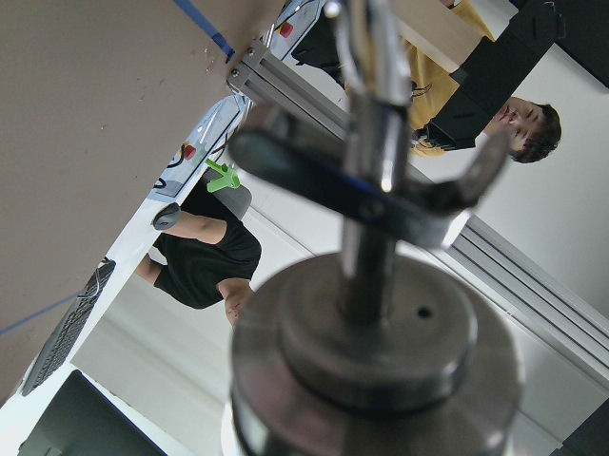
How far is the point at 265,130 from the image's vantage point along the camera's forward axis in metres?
0.114

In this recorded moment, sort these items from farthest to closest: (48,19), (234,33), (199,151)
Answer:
(199,151)
(234,33)
(48,19)

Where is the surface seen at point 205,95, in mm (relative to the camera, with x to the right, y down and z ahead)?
(-125, -163, 546)

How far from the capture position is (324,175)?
11.5 cm

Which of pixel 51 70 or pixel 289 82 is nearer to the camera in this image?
pixel 51 70

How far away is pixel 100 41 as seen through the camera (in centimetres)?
30.0

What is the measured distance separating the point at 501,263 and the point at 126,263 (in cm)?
98.8

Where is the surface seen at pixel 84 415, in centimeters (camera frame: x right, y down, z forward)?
(-40.5, 34.7, 80.3)

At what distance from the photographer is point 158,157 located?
554 mm

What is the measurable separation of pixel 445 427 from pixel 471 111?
117.5 cm

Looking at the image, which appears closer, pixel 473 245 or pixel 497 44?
pixel 473 245

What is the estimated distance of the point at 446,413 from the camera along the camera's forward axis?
12.3 cm

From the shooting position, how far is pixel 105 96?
1.157 ft

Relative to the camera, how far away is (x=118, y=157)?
451mm

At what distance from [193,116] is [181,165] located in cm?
39.2

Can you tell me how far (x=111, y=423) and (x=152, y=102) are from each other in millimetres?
626

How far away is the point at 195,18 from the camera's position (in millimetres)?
397

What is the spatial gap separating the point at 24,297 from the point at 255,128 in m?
0.484

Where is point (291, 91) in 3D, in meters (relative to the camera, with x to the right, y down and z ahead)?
(-0.018, -0.170, 0.555)

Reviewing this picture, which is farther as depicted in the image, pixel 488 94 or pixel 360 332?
pixel 488 94

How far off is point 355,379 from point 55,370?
1379mm

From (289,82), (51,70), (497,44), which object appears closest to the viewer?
(51,70)

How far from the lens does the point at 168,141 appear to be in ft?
1.801
